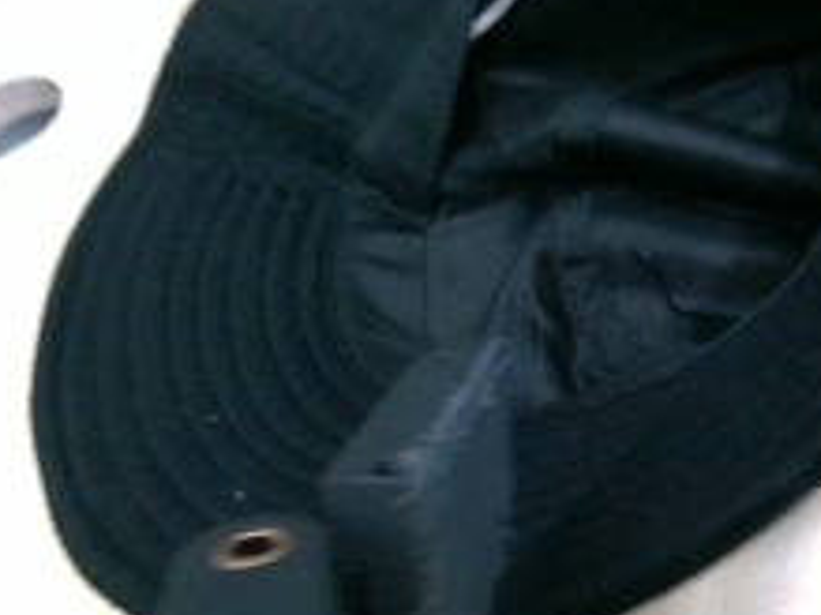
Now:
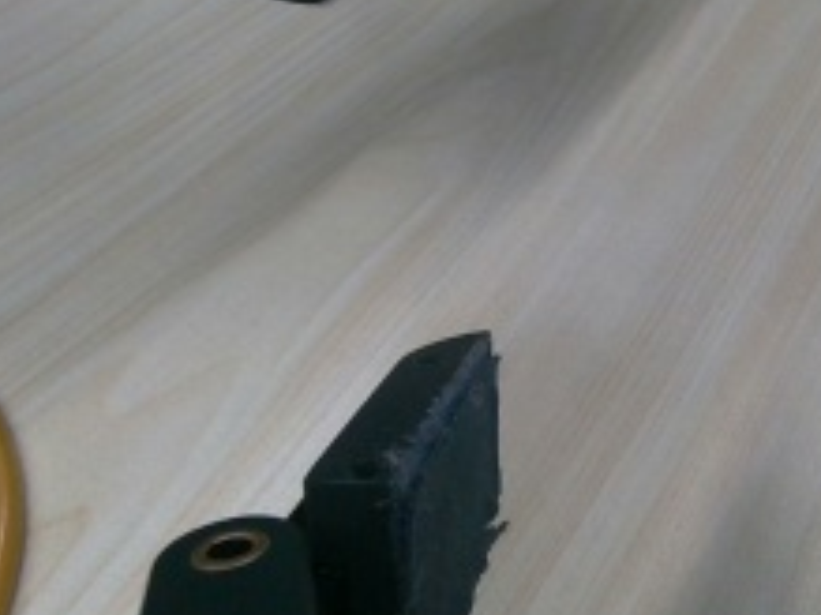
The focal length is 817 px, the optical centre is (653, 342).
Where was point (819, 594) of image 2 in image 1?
out of view
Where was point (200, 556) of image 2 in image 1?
on the gripper
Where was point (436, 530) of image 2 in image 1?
on the gripper
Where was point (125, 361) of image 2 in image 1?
out of view
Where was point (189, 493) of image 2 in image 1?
out of view
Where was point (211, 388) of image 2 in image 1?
out of view
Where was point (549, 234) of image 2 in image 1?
out of view
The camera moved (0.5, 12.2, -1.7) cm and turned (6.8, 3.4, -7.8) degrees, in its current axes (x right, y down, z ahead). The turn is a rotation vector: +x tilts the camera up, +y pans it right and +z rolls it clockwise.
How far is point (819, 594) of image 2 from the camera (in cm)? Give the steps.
In image 1: out of view, so can't triangulate
Estimated depth ≈ 15.9 cm
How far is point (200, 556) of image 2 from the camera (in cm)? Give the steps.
In image 1: it moves with the camera, so can't triangulate
Estimated depth ≈ 6.6 cm
